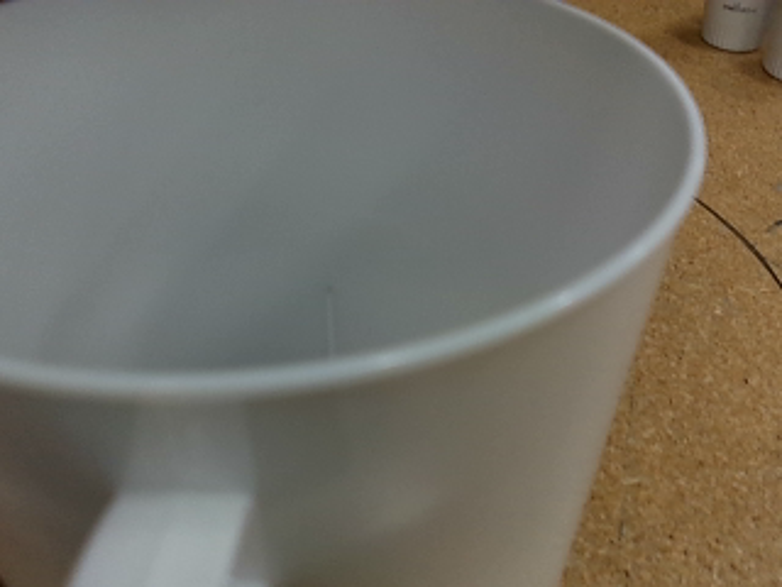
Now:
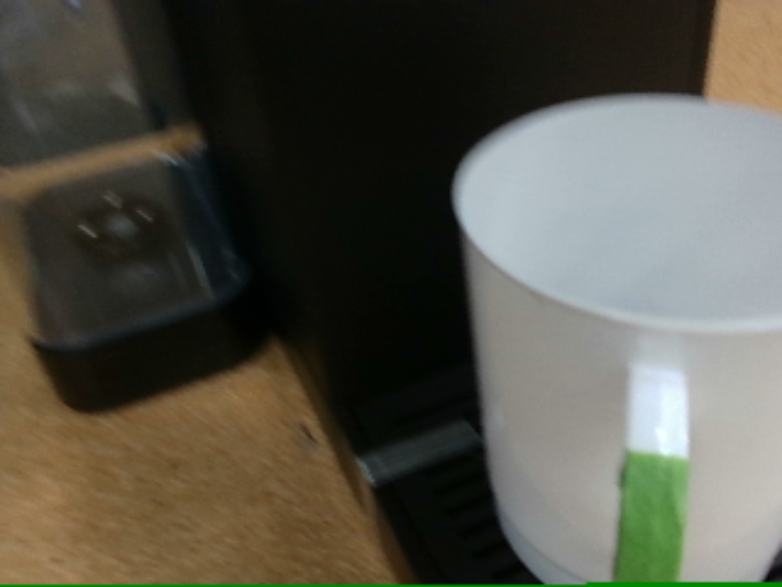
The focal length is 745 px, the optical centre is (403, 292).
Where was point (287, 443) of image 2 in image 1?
out of view
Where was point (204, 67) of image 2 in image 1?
out of view
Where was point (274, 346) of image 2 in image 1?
out of view
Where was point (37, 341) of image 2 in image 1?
out of view
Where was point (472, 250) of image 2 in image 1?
out of view
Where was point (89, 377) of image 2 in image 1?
out of view
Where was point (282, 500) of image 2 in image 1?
out of view
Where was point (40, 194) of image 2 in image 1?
out of view
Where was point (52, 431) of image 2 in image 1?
out of view
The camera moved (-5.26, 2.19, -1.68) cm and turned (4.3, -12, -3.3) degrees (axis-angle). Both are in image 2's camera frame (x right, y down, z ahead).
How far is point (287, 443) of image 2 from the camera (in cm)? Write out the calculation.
In image 1: out of view, so can't triangulate
Depth by eye ≈ 24.3 cm
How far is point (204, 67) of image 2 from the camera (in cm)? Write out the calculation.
In image 1: out of view, so can't triangulate
Depth by eye ≈ 19.6 cm
